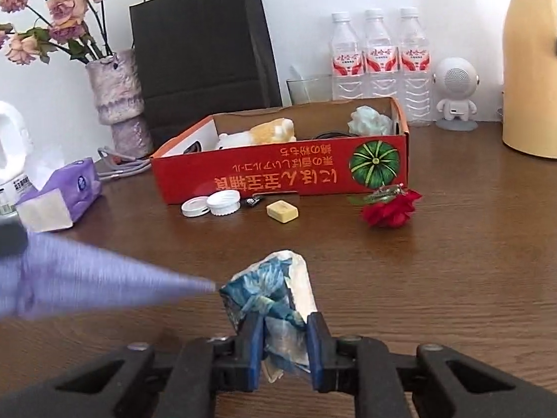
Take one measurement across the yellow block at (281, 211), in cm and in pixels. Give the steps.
Physical size ≈ 3.5 cm
Edge pixels: (268, 205), (296, 219)
Size in pixels = √((296 - 268)² + (219 - 205)²) = 31 px
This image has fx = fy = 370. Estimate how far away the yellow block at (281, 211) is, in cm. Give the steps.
Depth = focal length × physical size / size in pixels = 370 × 3.5 / 31 = 41.8 cm
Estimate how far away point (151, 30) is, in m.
0.598
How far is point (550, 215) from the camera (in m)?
0.323
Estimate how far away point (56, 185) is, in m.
0.467
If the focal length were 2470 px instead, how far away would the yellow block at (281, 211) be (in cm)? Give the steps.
Depth = focal length × physical size / size in pixels = 2470 × 3.5 / 31 = 278.9 cm
